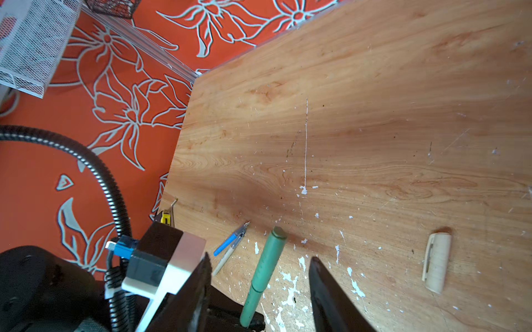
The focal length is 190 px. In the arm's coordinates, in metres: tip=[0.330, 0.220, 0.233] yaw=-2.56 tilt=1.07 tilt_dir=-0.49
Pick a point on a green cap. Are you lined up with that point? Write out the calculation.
Green cap: pixel (265, 265)
Where the gripper would land if lowered vertically: (365, 253)
Gap right in the image ≈ -0.025 m
Gap up in the image ≈ -0.003 m
Image right, in the arm's axes = (cos(yaw), sin(yaw)) = (cos(-2.56), sin(-2.56)) = (-0.836, -0.549)
Image up, in the arm's axes = (-sin(yaw), cos(yaw)) = (0.549, -0.836)
Move = gap right * image right + gap up * image up = -0.025 * (-0.836, -0.549) + (-0.003) * (0.549, -0.836) = (0.019, 0.016) m
New position = tip + move = (0.330, 0.220) + (0.019, 0.016) = (0.349, 0.236) m
Length of the move = sqrt(0.019^2 + 0.016^2) = 0.025 m
Lined up (within 0.02 m)? 0.025 >= 0.02, so no
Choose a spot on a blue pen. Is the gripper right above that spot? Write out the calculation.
Blue pen: pixel (242, 227)
Where the gripper would land if lowered vertically: (365, 253)
Gap right in the image ≈ -0.219 m
Gap up in the image ≈ 0.044 m
Image right, in the arm's axes = (cos(yaw), sin(yaw)) = (cos(-2.56), sin(-2.56)) = (-0.836, -0.549)
Image up, in the arm's axes = (-sin(yaw), cos(yaw)) = (0.549, -0.836)
Move = gap right * image right + gap up * image up = -0.219 * (-0.836, -0.549) + 0.044 * (0.549, -0.836) = (0.207, 0.083) m
New position = tip + move = (0.330, 0.220) + (0.207, 0.083) = (0.537, 0.303) m
Length of the move = sqrt(0.207^2 + 0.083^2) = 0.223 m
Lined up (within 0.02 m)? 0.223 >= 0.02, so no
